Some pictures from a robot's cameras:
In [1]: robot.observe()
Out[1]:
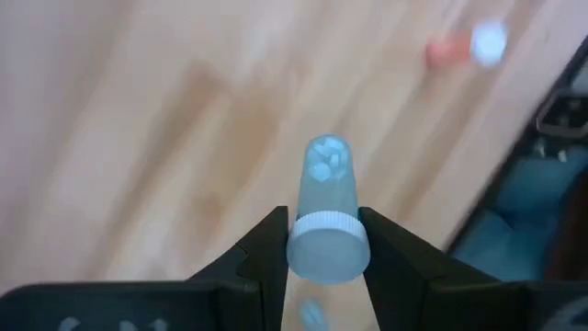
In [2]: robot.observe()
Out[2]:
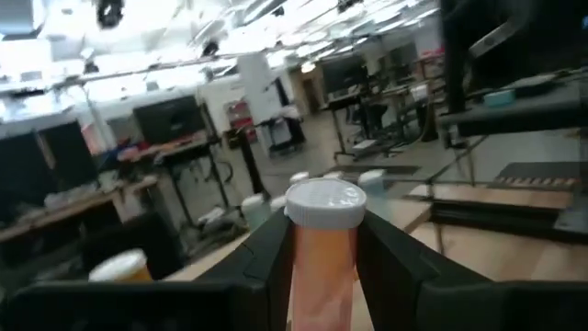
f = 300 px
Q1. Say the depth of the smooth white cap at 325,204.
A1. 3.6 inches

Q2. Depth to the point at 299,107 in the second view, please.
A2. 218.0 inches

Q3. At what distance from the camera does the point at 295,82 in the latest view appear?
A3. 213.1 inches

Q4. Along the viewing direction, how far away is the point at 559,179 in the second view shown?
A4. 87.2 inches

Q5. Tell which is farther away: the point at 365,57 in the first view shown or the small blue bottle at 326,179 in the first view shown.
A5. the point at 365,57 in the first view shown

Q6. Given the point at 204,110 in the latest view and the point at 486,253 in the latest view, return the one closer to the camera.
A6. the point at 486,253 in the latest view

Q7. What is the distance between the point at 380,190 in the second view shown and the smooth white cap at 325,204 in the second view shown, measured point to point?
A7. 10.0 inches

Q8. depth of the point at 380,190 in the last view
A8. 13.0 inches

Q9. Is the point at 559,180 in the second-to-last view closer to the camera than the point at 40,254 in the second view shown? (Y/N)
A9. Y

